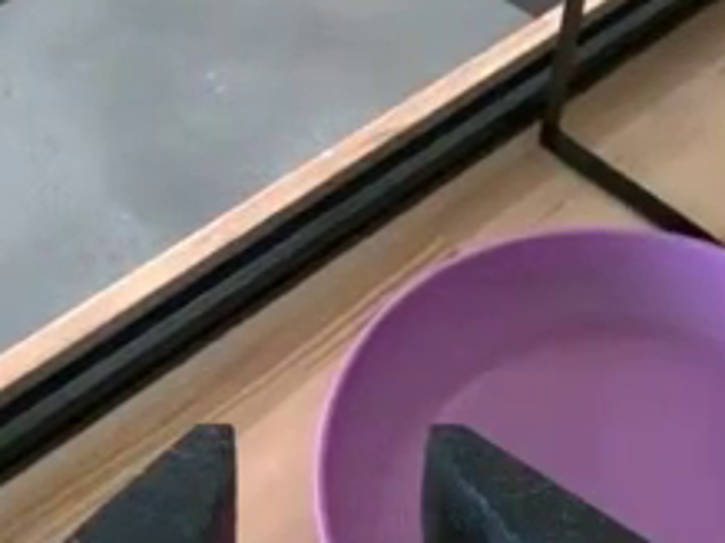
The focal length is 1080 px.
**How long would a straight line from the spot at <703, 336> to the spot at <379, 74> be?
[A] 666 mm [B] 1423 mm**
B

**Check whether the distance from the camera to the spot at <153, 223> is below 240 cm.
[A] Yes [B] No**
A

